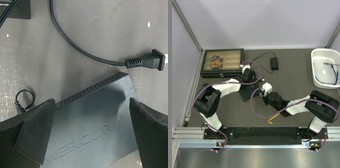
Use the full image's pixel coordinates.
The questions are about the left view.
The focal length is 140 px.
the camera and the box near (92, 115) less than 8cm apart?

No.

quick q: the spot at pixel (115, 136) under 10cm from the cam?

No.

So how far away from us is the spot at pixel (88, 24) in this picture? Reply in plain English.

The spot at pixel (88, 24) sits about 15.9cm away.

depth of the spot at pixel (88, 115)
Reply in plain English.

I'd estimate 15.4cm.

